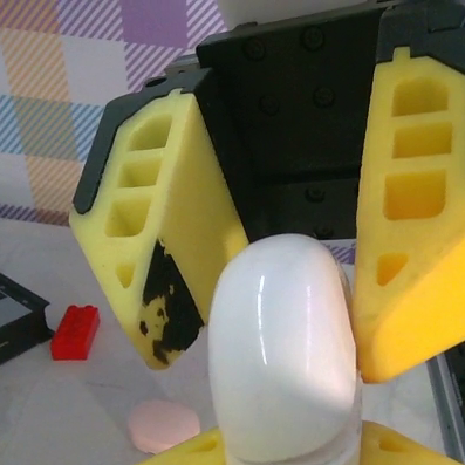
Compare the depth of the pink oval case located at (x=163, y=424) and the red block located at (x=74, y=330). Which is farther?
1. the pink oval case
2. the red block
2.
